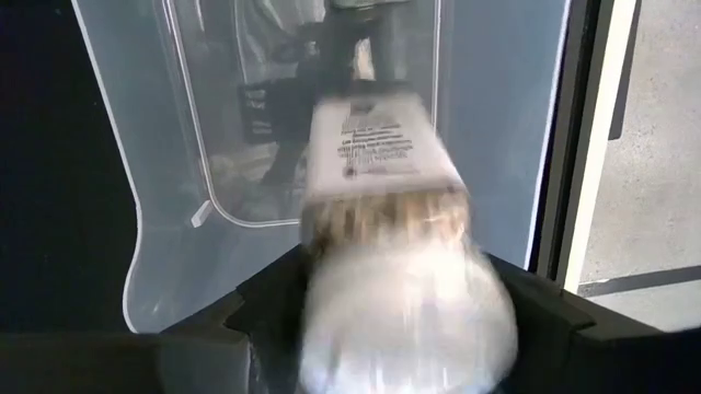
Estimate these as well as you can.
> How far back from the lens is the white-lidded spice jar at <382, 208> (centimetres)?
8
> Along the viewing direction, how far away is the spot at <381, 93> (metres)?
0.16
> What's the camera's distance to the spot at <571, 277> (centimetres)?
21
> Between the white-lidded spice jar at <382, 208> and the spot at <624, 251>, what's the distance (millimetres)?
1388
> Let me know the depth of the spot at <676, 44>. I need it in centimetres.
90
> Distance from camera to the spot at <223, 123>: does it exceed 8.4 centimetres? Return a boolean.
True
